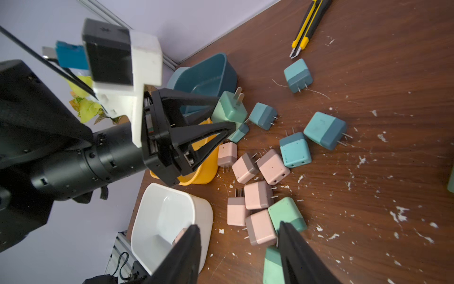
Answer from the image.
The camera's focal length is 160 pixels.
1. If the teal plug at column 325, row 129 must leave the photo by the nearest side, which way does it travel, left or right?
right
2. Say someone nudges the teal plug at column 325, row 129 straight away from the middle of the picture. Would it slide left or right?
right
